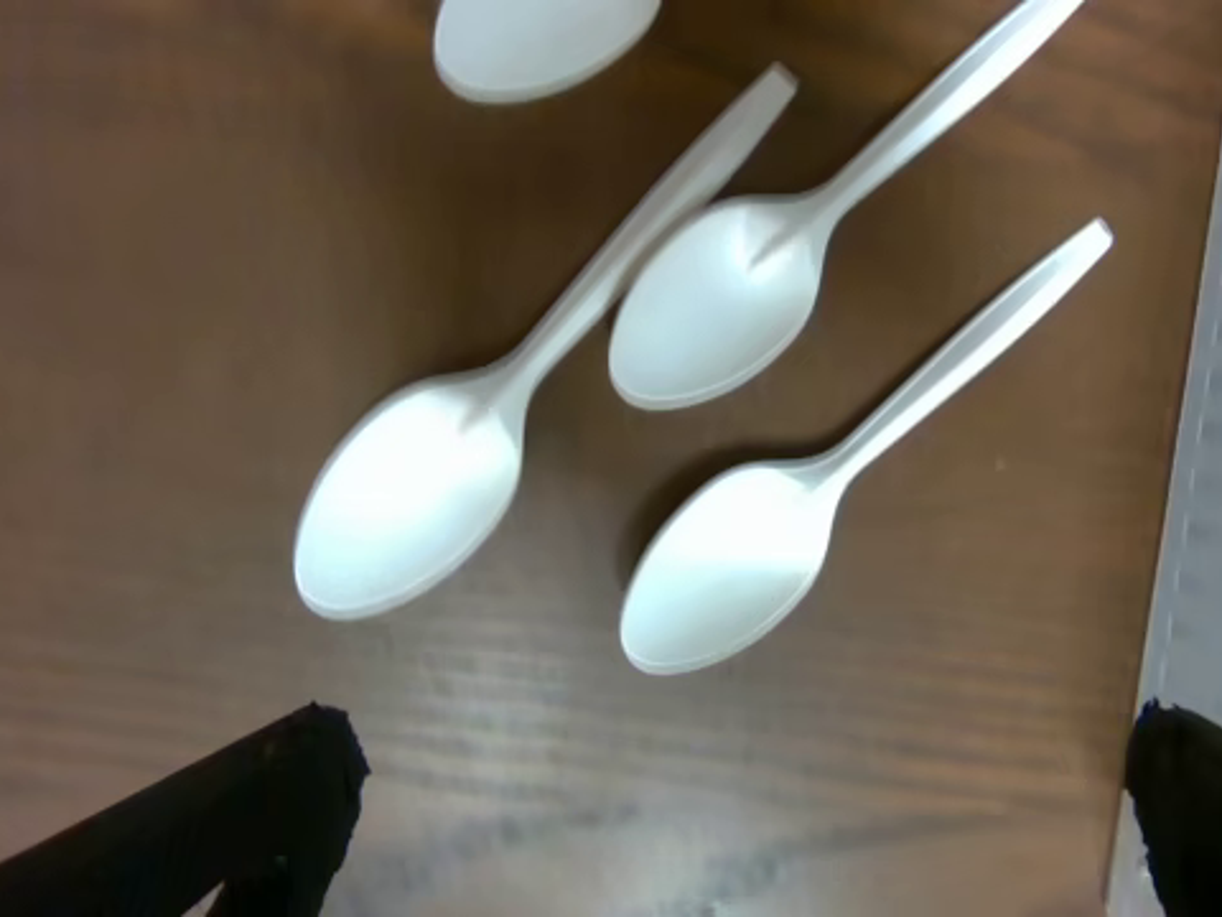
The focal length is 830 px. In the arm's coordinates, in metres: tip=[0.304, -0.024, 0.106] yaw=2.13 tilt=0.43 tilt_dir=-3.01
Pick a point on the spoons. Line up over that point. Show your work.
Spoons: at (726, 561)
Where the gripper would land: (650, 572)
Gap right in the picture ≈ 0.019 m
Gap up in the picture ≈ 0.002 m
Picture right, in the arm's axes = (cos(yaw), sin(yaw)) = (cos(2.13), sin(2.13)) = (-0.531, 0.848)
Picture up, in the arm's axes = (-sin(yaw), cos(yaw)) = (-0.848, -0.531)
Move = gap right × picture right + gap up × picture up = 0.019 × (-0.531, 0.848) + 0.002 × (-0.848, -0.531) = (-0.012, 0.015) m
Goal = tip + move = (0.304, -0.024) + (-0.012, 0.015) = (0.292, -0.009) m
Length of the move = √((-0.012)² + 0.015²) = 0.019 m
Lined up to begin with (within 0.02 m)? 0.019 < 0.02, so yes
